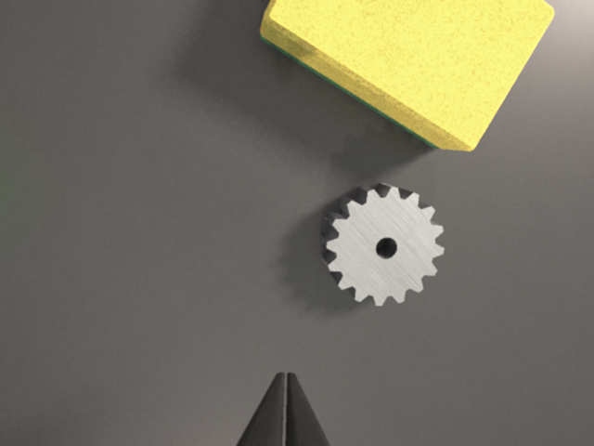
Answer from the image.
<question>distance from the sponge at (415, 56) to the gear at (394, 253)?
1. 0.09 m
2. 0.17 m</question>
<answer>1. 0.09 m</answer>
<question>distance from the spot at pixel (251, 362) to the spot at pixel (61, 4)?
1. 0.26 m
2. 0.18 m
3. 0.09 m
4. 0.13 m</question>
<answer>2. 0.18 m</answer>
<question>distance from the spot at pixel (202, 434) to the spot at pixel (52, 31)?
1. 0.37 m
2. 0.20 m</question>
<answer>2. 0.20 m</answer>
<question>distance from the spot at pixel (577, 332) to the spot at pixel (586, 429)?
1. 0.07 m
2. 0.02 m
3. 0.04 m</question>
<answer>1. 0.07 m</answer>
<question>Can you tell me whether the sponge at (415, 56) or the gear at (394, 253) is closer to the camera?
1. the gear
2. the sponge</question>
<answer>2. the sponge</answer>
